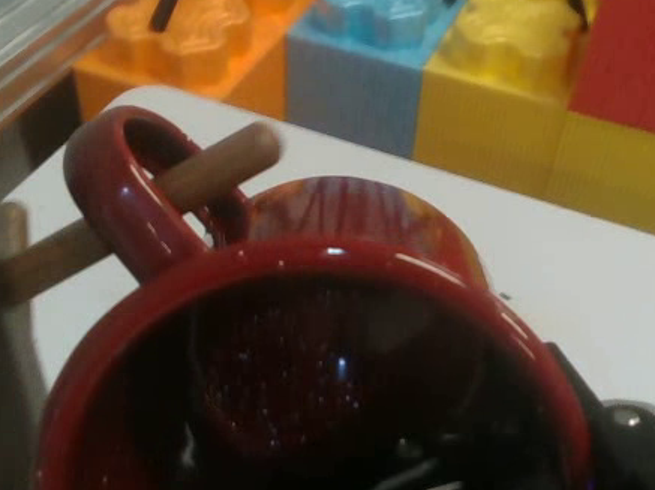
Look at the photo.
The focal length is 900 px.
Find the difference in distance from the camera, the surface at x=309, y=6 versus the surface at x=42, y=355.

approx. 47.2 centimetres

What's the spatial distance between the surface at x=309, y=6 and the surface at x=480, y=116?

approx. 22.7 centimetres

In three-dimensional space, how far apart are the surface at x=252, y=168 and the surface at x=433, y=132?

approx. 78.9 centimetres

Distance of the surface at x=363, y=20 from camera < 200 centimetres?

yes

What depth would a depth sensor at the camera report for the surface at x=12, y=384?

approx. 19.6 centimetres

Is it more than 40 centimetres from the camera to the surface at x=433, y=132?

yes

Give me the direct distance from the surface at x=42, y=355 to the surface at x=363, y=20.

approx. 54.5 centimetres

Where along the depth axis is the surface at x=252, y=168, counting from the camera?

approx. 17.8 centimetres

